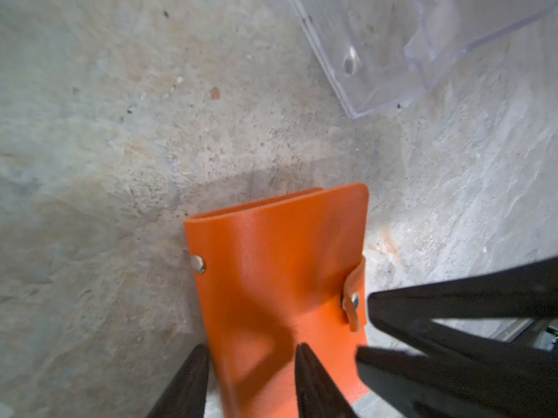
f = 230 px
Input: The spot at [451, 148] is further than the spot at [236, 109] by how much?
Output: Approx. 8.4 centimeters
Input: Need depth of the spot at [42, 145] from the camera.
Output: Approx. 5.8 centimeters
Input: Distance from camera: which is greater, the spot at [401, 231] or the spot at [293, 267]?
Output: The spot at [401, 231]
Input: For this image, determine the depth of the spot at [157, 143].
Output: Approx. 7.5 centimeters
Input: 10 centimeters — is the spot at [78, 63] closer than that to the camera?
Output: Yep
